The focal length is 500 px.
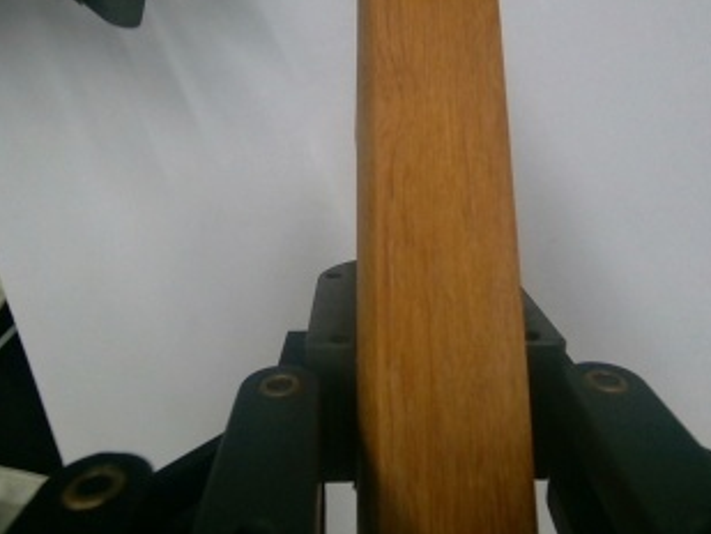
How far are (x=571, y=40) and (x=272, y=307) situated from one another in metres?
0.22

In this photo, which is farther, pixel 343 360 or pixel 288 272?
pixel 288 272

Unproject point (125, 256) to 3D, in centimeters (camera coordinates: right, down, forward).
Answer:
(-11.8, -0.5, 26.0)

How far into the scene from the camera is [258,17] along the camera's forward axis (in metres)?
0.28

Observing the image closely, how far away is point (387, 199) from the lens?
0.07m

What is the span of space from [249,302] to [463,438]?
0.660 feet

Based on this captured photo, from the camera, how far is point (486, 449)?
0.218 feet

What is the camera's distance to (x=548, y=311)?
0.25 meters

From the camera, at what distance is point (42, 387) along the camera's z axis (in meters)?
0.25

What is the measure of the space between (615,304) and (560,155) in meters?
0.08

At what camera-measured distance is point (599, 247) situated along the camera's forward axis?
0.843 ft

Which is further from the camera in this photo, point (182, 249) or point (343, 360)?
point (182, 249)

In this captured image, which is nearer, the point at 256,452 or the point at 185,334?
the point at 256,452

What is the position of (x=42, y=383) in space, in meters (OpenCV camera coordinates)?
(-0.156, 0.058, 0.252)

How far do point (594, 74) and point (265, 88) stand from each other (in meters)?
0.18

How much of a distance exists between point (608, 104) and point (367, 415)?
263 mm

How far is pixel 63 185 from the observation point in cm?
26.5

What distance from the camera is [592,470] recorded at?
6.0 cm

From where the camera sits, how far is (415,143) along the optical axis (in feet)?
0.25

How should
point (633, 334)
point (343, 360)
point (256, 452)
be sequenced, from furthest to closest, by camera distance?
1. point (633, 334)
2. point (343, 360)
3. point (256, 452)

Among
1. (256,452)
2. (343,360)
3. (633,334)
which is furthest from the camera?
(633,334)

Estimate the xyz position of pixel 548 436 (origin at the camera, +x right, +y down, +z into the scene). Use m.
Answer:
(0.029, 0.025, 0.074)

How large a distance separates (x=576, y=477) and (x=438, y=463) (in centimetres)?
1.9
